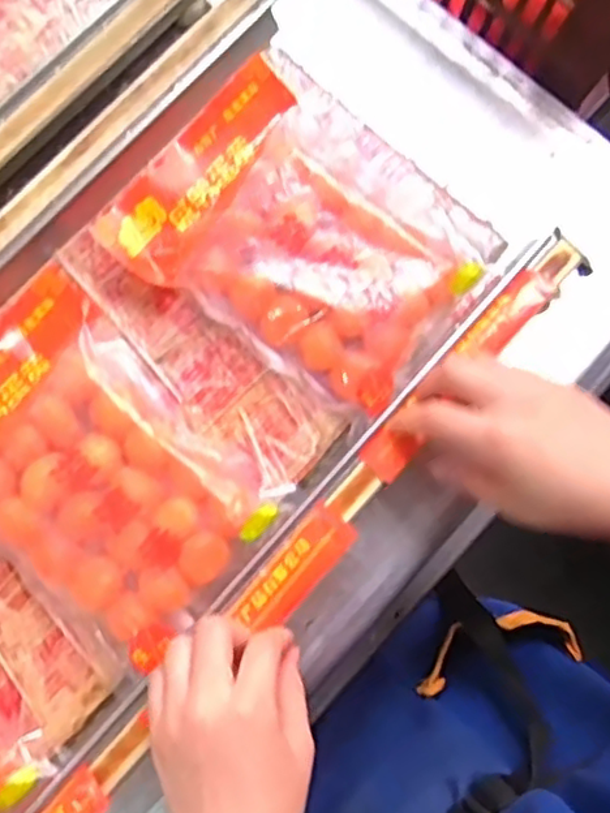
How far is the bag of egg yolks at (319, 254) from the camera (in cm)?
43.9
